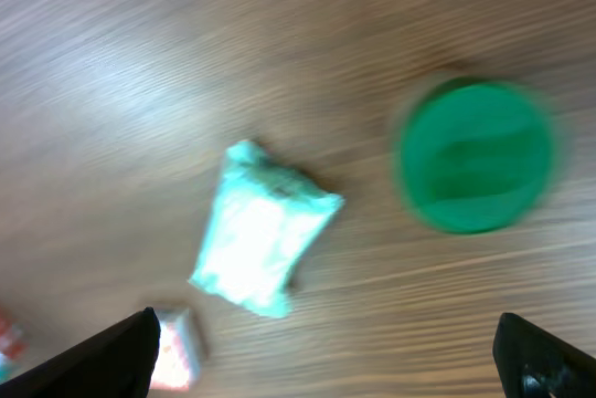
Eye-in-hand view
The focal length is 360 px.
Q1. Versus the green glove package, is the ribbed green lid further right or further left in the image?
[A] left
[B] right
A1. B

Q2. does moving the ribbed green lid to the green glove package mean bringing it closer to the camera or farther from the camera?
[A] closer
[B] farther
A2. B

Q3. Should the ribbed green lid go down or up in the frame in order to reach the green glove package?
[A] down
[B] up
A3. A

